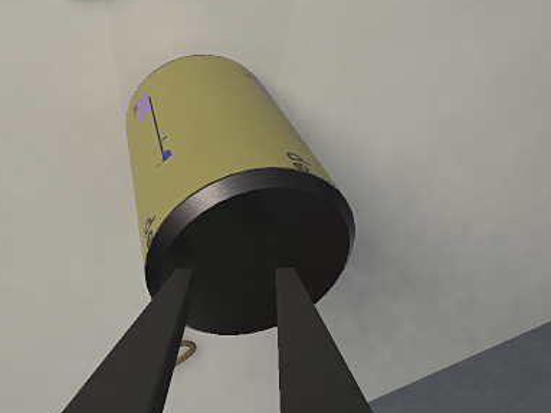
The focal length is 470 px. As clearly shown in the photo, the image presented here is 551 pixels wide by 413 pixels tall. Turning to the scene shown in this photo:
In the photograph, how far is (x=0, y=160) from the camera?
0.223 meters

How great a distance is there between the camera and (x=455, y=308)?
42.6cm

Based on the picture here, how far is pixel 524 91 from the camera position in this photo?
297 millimetres

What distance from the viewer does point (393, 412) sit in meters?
2.042

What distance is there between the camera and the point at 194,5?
208 mm

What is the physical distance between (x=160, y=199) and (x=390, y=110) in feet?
0.561

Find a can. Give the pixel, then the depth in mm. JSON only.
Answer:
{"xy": [230, 194], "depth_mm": 138}

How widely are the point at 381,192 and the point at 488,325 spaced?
24.1cm

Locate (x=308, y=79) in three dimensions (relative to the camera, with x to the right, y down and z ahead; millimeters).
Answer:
(17, -66, 247)

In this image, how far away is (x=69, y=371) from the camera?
1.054ft

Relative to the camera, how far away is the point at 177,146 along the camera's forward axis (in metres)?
0.161

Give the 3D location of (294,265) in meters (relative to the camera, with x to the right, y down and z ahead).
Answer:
(0.007, 0.020, 0.163)

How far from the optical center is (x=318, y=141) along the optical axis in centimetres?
27.2

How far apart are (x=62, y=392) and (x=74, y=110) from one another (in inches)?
8.41

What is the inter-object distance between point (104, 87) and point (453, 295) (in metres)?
0.333
